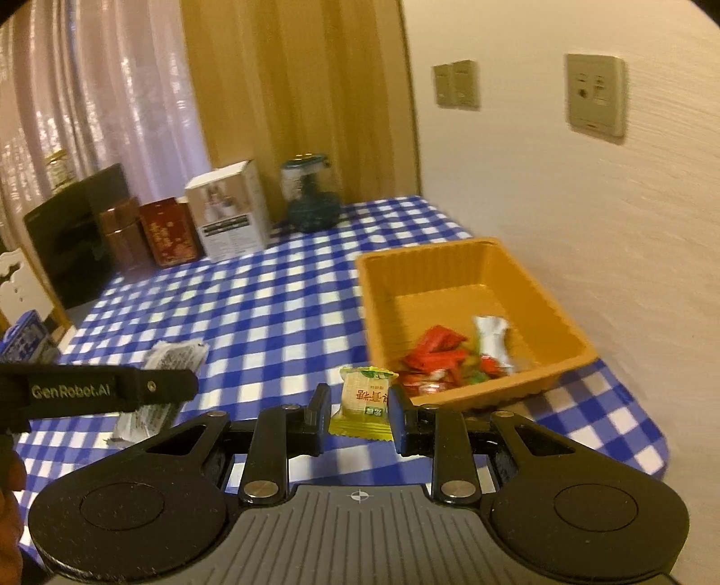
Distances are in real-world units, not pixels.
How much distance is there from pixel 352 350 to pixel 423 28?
2.254ft

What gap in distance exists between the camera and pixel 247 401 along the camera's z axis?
0.375 m

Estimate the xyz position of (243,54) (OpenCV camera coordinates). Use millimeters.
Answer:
(-264, -588, 574)

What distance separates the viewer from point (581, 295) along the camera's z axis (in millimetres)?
360

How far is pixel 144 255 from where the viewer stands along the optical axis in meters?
0.693

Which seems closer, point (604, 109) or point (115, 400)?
point (115, 400)

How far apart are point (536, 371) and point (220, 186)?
2.102 feet

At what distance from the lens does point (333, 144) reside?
750 mm

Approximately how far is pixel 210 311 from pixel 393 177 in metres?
0.567

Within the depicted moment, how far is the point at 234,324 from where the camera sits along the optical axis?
0.506m

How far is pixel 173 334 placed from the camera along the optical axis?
0.510m

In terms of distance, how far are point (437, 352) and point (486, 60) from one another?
450 mm

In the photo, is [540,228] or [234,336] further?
[234,336]

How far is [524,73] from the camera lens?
0.324 meters

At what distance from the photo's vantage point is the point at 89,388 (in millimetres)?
93

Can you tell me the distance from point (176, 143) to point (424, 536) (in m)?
1.825

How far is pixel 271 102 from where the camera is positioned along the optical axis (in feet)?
2.160

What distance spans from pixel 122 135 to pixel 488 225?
177.0cm

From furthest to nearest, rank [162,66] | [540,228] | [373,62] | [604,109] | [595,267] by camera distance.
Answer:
[162,66] > [373,62] > [540,228] > [595,267] > [604,109]

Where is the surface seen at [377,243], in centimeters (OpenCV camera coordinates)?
(3.8, -13.2, 65.6)

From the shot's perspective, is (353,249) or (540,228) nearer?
(540,228)

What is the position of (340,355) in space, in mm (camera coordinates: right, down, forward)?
(-22, 55, 418)

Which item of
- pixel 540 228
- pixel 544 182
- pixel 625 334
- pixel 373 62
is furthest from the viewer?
pixel 373 62
